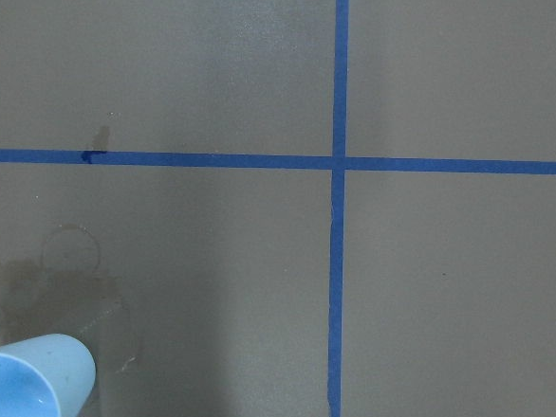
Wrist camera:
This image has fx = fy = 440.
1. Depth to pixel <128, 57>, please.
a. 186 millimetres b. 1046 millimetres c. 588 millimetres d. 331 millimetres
d.
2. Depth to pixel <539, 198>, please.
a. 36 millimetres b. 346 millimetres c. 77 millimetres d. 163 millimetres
b.
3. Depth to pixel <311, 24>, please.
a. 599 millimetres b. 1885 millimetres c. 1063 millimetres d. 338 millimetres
d.
